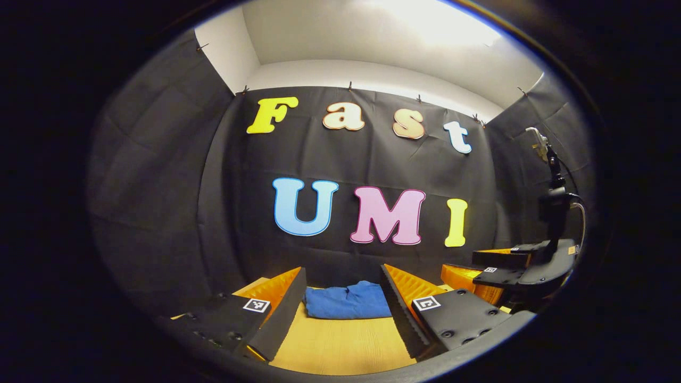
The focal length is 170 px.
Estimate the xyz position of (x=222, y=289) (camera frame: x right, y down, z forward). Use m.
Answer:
(-0.685, 0.624, 0.664)

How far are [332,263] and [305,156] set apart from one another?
611mm

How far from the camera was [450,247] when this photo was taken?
0.692 metres

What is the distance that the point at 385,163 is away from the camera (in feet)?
2.605

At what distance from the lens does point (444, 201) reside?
0.732 meters

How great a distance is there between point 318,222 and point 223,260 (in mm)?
624

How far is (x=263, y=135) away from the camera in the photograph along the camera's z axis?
86.5 centimetres

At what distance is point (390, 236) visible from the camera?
75.4 cm

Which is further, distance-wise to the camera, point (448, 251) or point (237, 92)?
point (237, 92)

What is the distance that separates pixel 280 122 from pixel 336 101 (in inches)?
14.07

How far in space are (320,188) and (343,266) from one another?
443 millimetres

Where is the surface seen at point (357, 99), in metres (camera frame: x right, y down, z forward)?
(0.104, -0.645, 0.855)

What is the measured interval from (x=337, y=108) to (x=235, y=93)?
2.912ft

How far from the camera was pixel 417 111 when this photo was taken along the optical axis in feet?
2.711

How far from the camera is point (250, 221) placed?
818mm

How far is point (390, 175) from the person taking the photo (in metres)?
0.787

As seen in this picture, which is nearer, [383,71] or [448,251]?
[448,251]

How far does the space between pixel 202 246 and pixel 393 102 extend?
4.677 ft

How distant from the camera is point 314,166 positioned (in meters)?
0.818

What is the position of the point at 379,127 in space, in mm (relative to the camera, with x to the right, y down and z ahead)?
(207, -403, 817)
